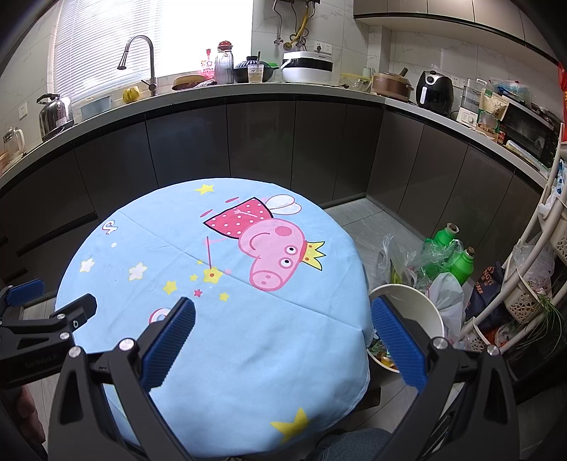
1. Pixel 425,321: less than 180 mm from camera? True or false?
False.
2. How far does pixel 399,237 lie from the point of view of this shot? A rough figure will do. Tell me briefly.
Close to 1274 mm.
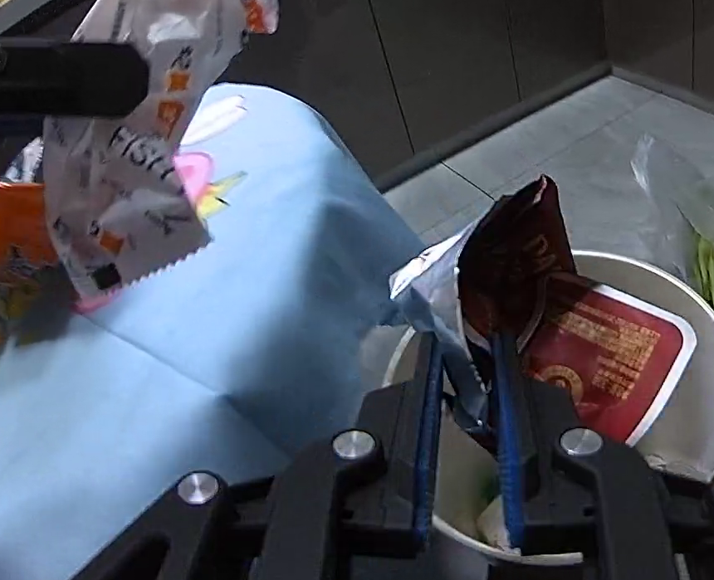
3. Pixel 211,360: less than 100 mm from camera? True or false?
False.
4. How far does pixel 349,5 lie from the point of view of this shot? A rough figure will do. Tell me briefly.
Close to 940 mm.
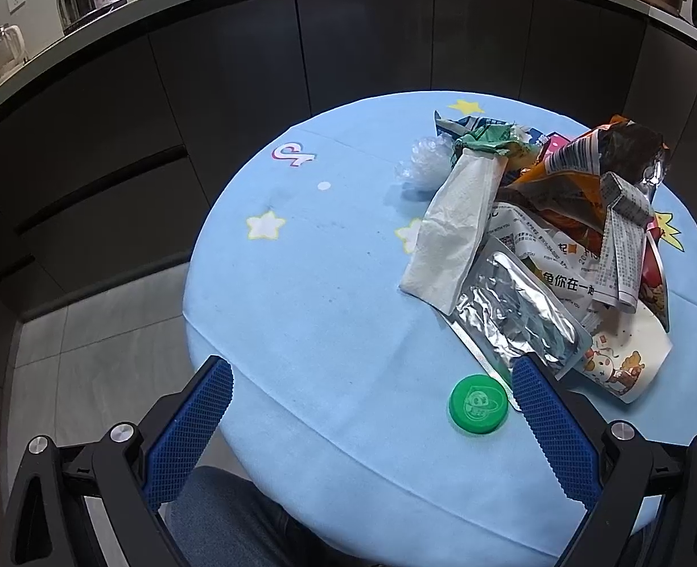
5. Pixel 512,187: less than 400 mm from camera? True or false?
True.
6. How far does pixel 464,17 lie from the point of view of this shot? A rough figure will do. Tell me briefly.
Close to 678 mm.
